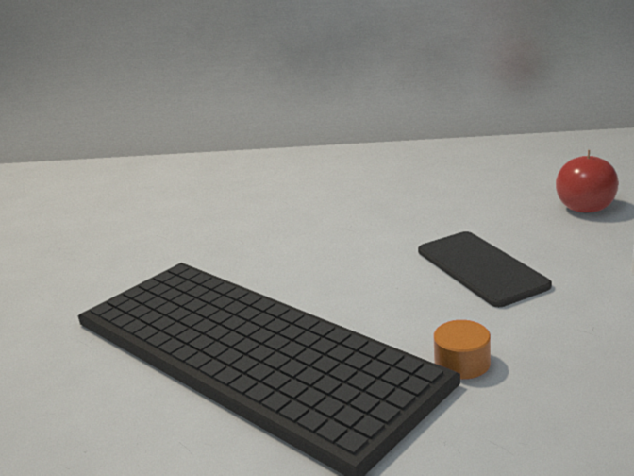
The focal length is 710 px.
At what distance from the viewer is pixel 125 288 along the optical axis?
0.772 metres

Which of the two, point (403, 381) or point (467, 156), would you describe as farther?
point (467, 156)

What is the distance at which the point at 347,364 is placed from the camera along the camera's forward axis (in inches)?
22.76

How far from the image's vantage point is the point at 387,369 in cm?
56.5

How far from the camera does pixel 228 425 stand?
1.804 ft

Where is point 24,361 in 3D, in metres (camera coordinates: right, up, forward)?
(-0.272, -0.114, 0.663)

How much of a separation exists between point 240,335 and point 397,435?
0.612 ft

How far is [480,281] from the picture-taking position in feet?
2.262

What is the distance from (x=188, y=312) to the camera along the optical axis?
2.226 feet

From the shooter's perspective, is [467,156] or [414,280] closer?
[414,280]

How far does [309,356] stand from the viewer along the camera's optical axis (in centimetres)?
59.2

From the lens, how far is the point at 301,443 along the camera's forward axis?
1.669 feet

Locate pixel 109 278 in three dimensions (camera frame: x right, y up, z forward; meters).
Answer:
(-0.232, -0.045, 0.798)

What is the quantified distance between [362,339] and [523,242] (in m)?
0.264

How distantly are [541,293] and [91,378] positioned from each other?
16.60 inches

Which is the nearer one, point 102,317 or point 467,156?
point 102,317

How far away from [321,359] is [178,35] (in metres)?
0.691
